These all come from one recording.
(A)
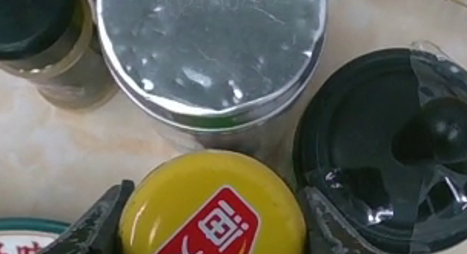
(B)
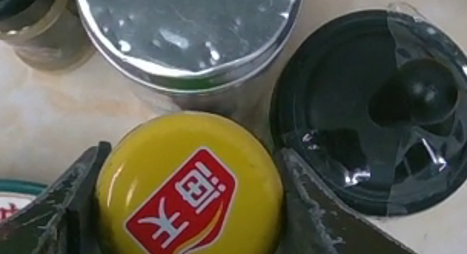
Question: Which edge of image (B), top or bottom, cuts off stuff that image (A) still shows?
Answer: top

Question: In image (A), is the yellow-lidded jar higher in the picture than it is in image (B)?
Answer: no

